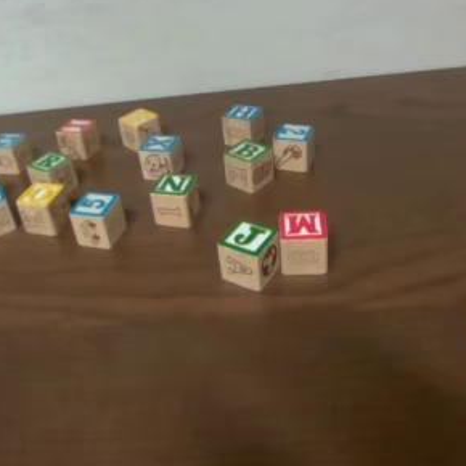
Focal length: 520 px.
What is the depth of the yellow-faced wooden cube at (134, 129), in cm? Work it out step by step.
True size ~ 4.2 cm
Opposite edges: (122, 140), (154, 113)
Size in pixels = sqrt((154 - 122)**2 + (140 - 113)**2) = 42 px
Depth = focal length * true size / size in pixels = 520 * 4.2 / 42 = 52.0 cm
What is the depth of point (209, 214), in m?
0.412
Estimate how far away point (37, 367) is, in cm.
30.7
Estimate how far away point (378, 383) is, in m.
0.267
